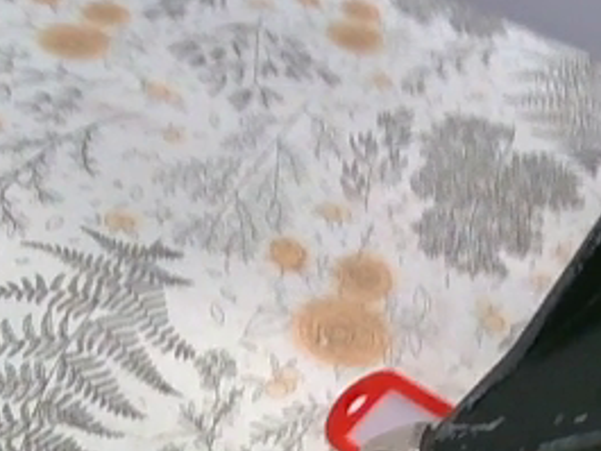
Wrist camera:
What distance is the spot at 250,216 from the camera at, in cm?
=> 46.1 centimetres
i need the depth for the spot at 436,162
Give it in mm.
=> 525 millimetres
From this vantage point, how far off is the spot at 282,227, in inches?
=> 18.0 inches
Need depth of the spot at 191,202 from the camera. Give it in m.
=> 0.462 metres
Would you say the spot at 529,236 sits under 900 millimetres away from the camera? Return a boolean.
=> true
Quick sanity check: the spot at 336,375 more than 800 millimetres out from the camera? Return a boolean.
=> false
